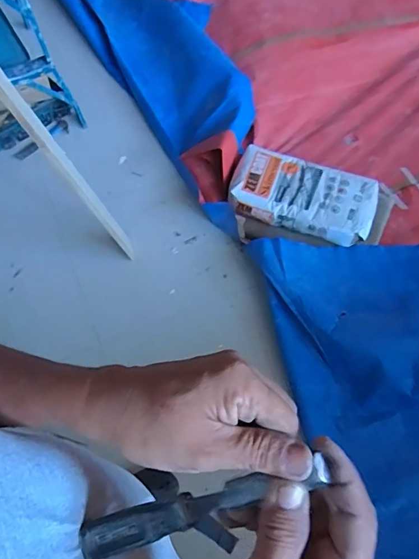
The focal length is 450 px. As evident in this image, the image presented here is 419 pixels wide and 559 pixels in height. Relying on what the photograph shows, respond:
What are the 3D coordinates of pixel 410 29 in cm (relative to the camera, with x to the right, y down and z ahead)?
(96.2, -119.0, 226.5)

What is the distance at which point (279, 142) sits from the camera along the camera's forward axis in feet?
6.497

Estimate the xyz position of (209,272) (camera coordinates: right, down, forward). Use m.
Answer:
(0.001, -0.023, 1.662)

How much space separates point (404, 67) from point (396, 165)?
0.580 m

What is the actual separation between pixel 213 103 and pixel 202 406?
180.2 centimetres

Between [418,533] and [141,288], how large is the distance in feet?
3.759

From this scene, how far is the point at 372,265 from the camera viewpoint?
1.624 m

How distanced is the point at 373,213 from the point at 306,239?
0.815 feet

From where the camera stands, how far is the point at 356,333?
145.2 cm

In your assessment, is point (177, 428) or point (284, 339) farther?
point (284, 339)

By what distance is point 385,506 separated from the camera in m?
1.231

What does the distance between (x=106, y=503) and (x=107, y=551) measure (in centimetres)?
4.3

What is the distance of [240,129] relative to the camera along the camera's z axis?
1.822 m

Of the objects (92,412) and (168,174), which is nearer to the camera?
(92,412)

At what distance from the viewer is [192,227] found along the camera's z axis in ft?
5.686

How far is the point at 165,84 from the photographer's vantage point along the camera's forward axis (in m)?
2.023

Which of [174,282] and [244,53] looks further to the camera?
[244,53]

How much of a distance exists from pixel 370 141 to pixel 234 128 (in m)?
0.607

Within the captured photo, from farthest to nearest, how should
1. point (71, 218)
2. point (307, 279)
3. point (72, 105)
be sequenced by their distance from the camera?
point (72, 105), point (71, 218), point (307, 279)

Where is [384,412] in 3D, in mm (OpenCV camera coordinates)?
(528, 400, 1339)

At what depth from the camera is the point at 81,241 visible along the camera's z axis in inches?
67.82

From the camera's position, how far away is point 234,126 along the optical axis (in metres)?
1.801

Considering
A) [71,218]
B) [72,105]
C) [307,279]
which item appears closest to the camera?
[307,279]
